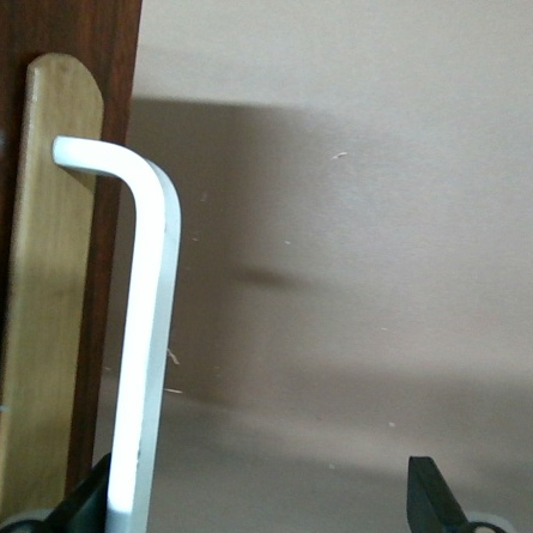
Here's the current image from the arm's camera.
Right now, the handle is 10.1 centimeters from the gripper tips.
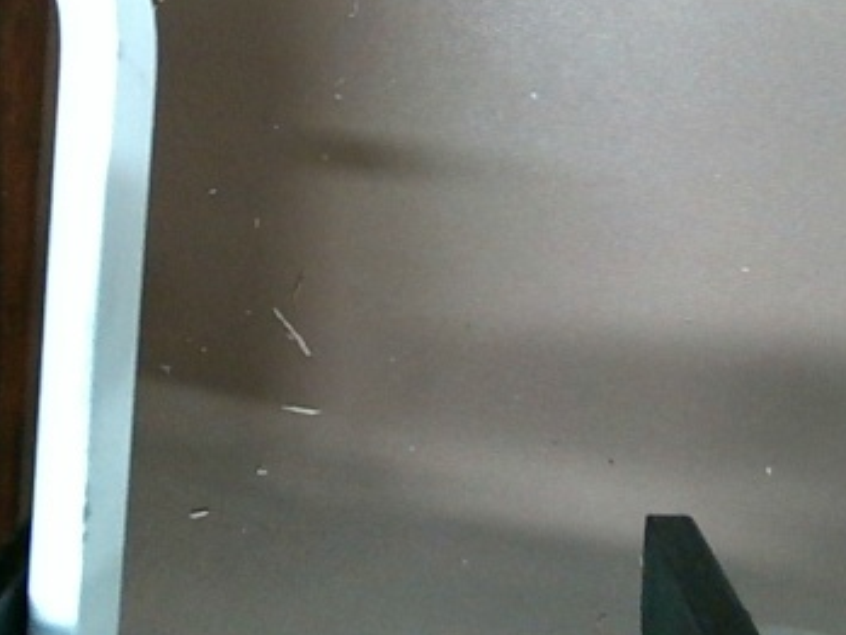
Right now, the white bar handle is 9.7 centimeters from the gripper tips.
